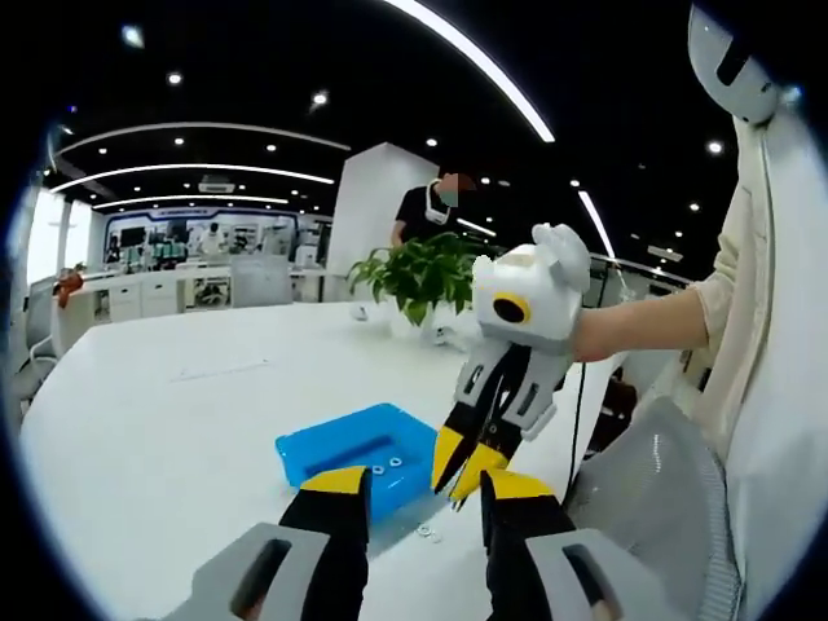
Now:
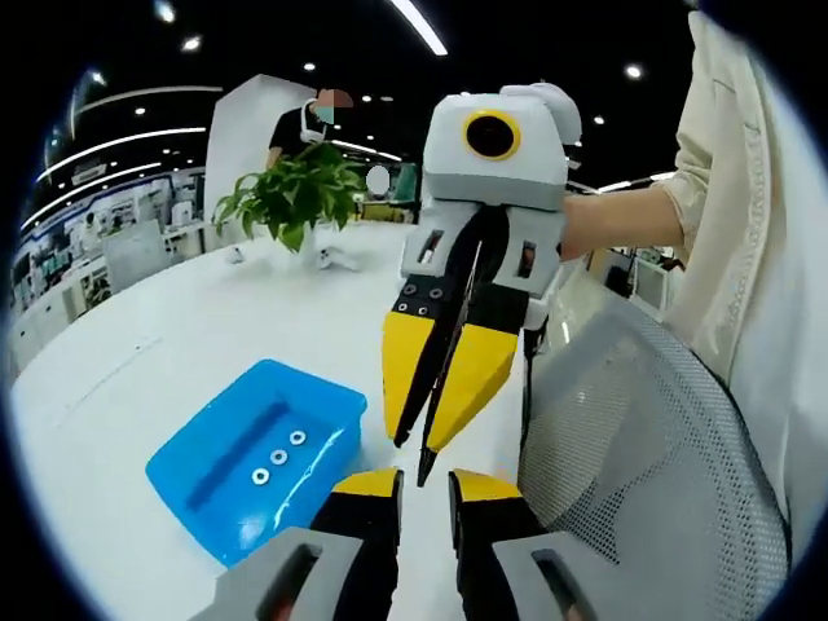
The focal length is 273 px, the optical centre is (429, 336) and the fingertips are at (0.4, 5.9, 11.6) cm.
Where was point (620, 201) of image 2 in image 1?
[651, 309]
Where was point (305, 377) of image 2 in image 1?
[417, 423]
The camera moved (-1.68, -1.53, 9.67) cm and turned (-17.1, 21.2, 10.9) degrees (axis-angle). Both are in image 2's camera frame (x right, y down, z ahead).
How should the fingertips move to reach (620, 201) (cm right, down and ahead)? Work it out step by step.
Same point in image 1: (651, 309)
Lens distortion: too large to triangulate
Depth by eye ≈ 17.8 cm
Right of the camera ≈ 17.1 cm
Down from the camera ≈ -12.2 cm
From the fingertips = (right, down, depth) − fingertips = (17.1, -12.2, 17.8) − (0.4, 5.9, 11.6) = (16.7, -18.1, 6.2) cm
Between the fingers? no
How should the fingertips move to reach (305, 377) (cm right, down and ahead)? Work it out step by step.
Same point in image 1: (417, 423)
Lens distortion: small
Without the rotation = (417, 423) rotated by (17.1, -21.2, -10.9) degrees = (322, 352)
Shift in y = 352 − 377 = -25 px
Pixels from centre = 352 − 336 = 16 px
Depth = (focal length × move down − pixels from centre × move ahead) / shift = (273 × (-1.53) − 16 × 9.67) / (-25) = (-417.69 − 154.72) / (-25) = -572.41 / (-25) = 22.9 cm
Right of the camera ≈ -11.2 cm
Down from the camera ≈ 3.7 cm
From the fingertips = (right, down, depth) − fingertips = (-11.2, 3.7, 22.9) − (0.4, 5.9, 11.6) = (-11.6, -2.2, 11.3) cm
Between the fingers? no
